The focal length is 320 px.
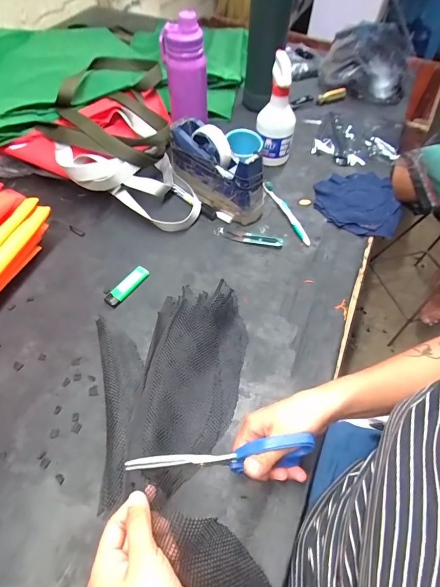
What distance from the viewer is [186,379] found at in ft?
1.393

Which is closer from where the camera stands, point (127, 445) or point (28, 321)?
point (127, 445)

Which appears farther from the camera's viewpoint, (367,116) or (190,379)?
(367,116)

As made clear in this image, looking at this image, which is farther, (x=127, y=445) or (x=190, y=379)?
(x=190, y=379)

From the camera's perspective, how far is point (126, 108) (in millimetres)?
646

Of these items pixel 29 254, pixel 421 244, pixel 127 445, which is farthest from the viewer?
pixel 421 244

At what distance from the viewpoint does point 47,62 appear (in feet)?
2.342

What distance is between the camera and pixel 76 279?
539 mm

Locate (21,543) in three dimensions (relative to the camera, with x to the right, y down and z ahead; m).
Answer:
(-0.206, 0.259, 0.336)

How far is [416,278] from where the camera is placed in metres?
1.540

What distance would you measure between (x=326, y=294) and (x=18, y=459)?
1.544 ft

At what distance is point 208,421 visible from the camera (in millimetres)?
404

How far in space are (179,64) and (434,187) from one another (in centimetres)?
81.3

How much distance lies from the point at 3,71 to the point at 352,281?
831mm

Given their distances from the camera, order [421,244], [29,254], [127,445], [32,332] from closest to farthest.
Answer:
[127,445]
[32,332]
[29,254]
[421,244]

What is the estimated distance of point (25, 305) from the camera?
0.501m

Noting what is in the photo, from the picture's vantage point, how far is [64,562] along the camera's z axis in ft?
1.076

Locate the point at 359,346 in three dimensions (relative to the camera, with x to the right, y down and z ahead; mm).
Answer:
(589, 222, 1369)

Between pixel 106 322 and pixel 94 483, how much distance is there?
20.8 centimetres

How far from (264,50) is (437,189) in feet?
2.169

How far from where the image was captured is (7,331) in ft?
1.553

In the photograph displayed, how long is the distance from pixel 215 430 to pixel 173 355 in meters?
0.109

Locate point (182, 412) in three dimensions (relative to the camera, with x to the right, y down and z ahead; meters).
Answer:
(-0.046, 0.147, 0.402)
